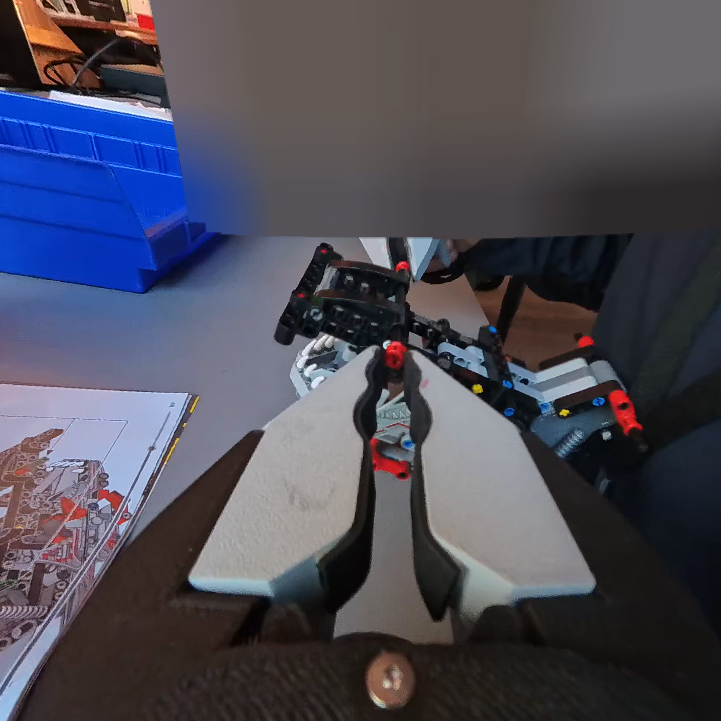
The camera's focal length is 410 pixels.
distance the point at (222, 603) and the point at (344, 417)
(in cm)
4.8 centimeters

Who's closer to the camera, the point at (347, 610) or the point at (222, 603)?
the point at (222, 603)

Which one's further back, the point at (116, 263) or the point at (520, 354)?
the point at (520, 354)

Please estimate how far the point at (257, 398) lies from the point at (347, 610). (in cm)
14.8 centimeters

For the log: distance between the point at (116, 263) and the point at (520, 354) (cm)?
164.7 centimeters

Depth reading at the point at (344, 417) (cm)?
9.9 centimeters

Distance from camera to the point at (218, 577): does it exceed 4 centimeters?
yep

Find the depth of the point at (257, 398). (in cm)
27.5 centimeters

